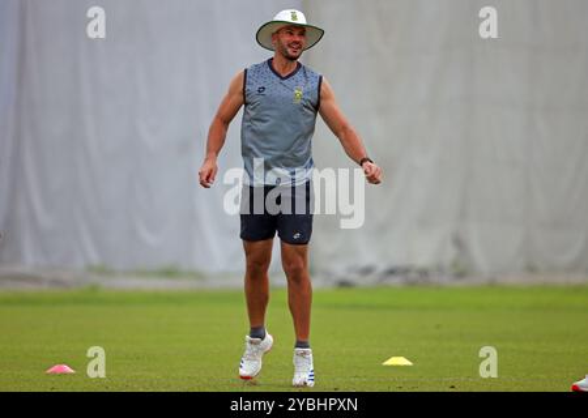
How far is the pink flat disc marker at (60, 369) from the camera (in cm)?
1620.3
